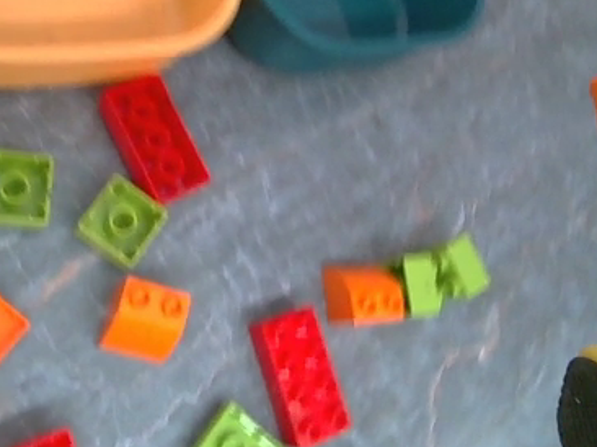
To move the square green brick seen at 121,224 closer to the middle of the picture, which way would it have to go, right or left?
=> right
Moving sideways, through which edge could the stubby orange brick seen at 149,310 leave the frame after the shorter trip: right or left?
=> left
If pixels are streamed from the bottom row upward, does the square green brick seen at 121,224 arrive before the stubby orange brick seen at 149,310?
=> no
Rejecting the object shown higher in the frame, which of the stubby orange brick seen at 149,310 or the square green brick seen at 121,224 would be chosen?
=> the stubby orange brick
